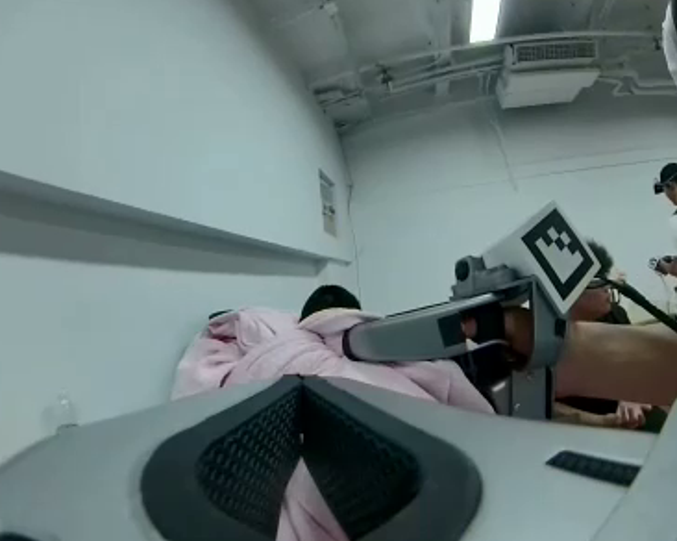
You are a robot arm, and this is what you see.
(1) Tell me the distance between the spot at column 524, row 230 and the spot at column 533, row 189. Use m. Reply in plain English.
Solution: Approximately 2.95 m.
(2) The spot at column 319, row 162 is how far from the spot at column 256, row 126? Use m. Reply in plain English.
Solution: Roughly 0.94 m.
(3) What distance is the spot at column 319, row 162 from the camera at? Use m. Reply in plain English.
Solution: That's 2.18 m.
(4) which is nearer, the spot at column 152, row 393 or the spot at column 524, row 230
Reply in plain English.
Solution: That's the spot at column 524, row 230.
